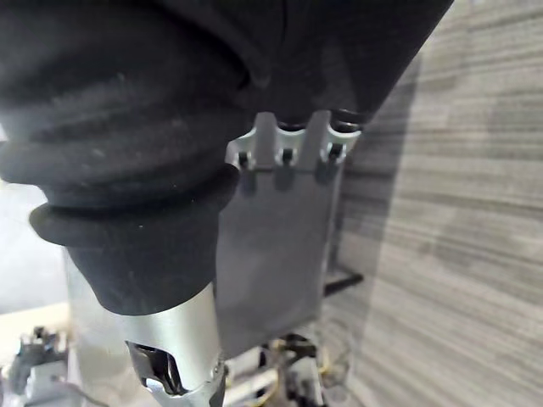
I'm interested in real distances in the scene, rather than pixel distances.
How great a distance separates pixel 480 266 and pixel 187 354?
68.1cm

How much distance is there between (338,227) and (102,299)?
0.836 meters

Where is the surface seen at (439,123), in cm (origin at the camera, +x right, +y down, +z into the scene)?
(38.9, -20.0, 57.3)

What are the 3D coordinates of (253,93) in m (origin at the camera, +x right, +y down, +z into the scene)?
(-0.003, -0.028, 0.061)

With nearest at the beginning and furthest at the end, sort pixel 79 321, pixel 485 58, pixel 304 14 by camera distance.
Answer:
pixel 304 14 < pixel 79 321 < pixel 485 58

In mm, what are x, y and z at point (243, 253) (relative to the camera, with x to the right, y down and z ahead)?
(-43, 81, 505)

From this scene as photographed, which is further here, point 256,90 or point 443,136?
point 443,136

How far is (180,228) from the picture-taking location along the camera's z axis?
0.058 m

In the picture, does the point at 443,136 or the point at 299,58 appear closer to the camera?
the point at 299,58

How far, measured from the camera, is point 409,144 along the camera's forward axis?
630 millimetres

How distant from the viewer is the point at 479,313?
55.6cm

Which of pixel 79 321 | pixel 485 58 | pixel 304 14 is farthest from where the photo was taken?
pixel 485 58

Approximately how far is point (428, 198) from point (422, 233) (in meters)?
0.088

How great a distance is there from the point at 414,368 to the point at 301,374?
51.8 centimetres

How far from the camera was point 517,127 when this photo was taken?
468 mm

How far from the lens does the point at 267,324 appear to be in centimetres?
60.2

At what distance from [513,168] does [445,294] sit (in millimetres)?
310

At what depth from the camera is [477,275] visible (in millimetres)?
552

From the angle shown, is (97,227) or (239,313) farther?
(239,313)

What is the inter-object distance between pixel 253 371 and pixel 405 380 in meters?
0.731

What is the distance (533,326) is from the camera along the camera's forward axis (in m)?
0.482

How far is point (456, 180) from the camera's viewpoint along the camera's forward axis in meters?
0.559

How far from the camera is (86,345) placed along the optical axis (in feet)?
1.228
